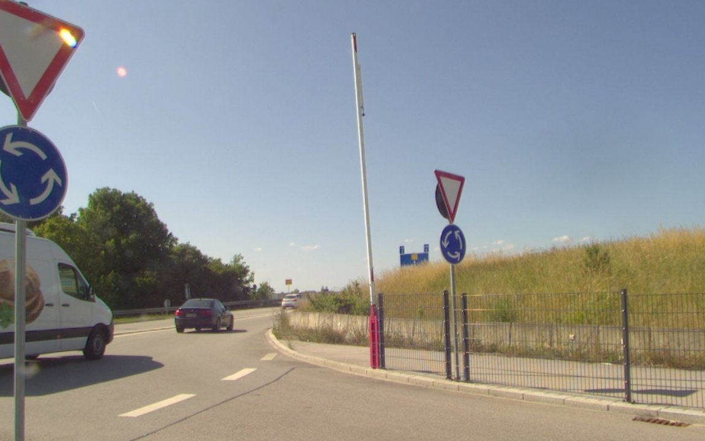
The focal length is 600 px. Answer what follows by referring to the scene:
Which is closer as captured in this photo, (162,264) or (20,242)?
(20,242)

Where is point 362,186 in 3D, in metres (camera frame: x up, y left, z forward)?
(0.57, -0.17, 10.79)

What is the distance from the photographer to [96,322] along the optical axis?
13.1 m

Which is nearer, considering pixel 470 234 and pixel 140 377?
pixel 470 234

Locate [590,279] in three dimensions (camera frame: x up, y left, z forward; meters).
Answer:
(-1.77, -7.34, 18.77)

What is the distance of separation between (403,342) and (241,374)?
664cm

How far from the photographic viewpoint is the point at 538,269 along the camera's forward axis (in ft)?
64.3

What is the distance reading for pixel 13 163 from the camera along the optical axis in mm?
3776

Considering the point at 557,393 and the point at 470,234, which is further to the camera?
the point at 470,234

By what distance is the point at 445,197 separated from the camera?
9075 mm

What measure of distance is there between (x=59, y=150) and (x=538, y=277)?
17.0 meters

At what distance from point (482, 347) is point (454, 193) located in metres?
6.00

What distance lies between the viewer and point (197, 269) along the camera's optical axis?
64.7 meters

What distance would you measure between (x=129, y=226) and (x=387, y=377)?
60.4 metres

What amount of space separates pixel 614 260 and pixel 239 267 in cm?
5376

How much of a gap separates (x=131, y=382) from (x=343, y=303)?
12602 mm

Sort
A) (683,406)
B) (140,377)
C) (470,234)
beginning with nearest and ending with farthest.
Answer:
1. (683,406)
2. (470,234)
3. (140,377)

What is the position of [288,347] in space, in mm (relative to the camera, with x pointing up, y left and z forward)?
(-3206, 1683, 15459)

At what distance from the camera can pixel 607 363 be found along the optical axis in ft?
38.8

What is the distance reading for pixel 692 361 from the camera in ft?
35.5

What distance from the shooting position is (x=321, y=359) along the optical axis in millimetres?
11854

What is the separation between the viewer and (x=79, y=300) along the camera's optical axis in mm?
12701

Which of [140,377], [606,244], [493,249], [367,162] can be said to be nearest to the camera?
[140,377]
